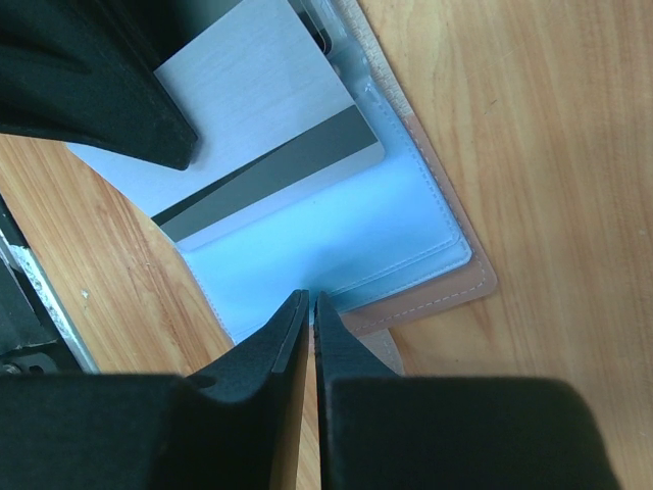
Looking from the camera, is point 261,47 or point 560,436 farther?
point 261,47

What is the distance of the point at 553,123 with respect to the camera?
0.11 m

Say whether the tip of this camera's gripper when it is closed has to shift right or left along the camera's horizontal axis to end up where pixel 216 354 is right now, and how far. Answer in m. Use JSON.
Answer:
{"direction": "left", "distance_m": 0.041}

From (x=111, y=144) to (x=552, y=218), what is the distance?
125 mm

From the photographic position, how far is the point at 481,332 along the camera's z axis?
0.469 feet

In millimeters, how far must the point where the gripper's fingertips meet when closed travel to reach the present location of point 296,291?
6

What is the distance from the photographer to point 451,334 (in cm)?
14.7

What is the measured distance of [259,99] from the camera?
0.390 ft

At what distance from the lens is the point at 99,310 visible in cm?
20.3

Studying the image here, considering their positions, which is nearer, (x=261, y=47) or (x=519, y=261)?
(x=261, y=47)

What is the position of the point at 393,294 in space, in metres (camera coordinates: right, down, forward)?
(0.022, 0.016, 0.146)

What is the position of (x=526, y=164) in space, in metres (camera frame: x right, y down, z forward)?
(0.055, -0.022, 0.119)

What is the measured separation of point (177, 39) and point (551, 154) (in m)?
0.11

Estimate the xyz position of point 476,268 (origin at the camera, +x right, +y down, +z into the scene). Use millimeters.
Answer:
(46, 7, 135)

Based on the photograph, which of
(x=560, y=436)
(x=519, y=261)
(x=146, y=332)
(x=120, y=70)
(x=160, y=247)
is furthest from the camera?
(x=146, y=332)

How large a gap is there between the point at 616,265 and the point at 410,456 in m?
0.12

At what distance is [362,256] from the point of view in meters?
0.14

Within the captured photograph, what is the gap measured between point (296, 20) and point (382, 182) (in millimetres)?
50

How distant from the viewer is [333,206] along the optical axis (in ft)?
0.45

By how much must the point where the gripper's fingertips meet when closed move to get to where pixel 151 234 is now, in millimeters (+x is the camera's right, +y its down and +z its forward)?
(-64, -23, 25)

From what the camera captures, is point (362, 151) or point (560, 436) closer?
point (560, 436)

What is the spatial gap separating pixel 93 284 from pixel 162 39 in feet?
0.39

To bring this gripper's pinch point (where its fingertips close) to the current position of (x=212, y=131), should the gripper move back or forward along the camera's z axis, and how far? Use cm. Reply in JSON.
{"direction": "back", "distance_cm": 2.3}

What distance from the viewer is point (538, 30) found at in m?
0.11

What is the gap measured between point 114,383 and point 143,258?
0.16m

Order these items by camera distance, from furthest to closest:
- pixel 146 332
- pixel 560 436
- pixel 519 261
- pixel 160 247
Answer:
pixel 146 332 > pixel 160 247 > pixel 519 261 > pixel 560 436

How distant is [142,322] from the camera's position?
7.71 inches
